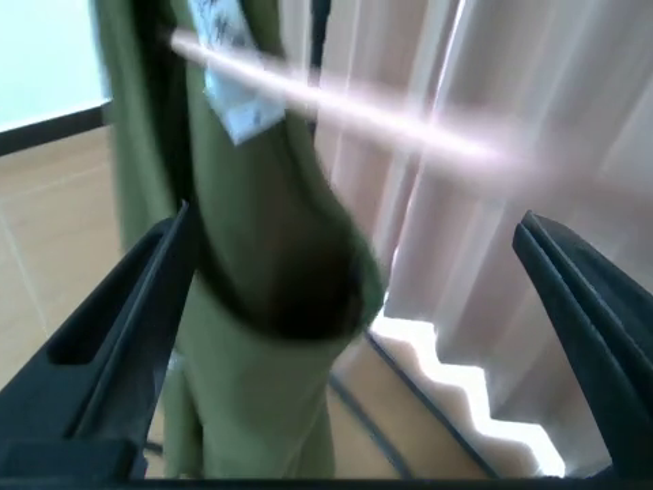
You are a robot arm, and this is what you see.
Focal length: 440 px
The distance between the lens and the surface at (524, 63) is 620 mm.
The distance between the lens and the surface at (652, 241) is 618 mm.
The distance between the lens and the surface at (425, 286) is 1040 mm.
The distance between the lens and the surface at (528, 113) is 646 mm.
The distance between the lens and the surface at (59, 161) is 1582 mm.
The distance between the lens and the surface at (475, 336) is 992 mm.
